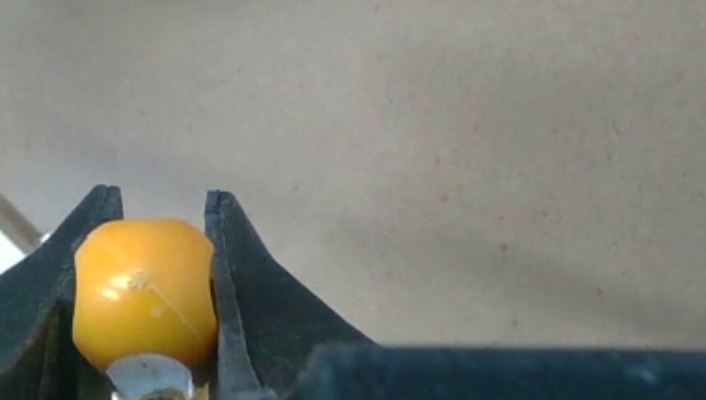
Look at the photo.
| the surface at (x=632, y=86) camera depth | 22.6cm. |
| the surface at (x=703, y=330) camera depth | 23.7cm. |
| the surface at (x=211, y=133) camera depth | 25.6cm. |
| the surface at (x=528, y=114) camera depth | 23.7cm. |
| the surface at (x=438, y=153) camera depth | 24.4cm. |
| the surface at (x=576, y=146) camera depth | 23.6cm. |
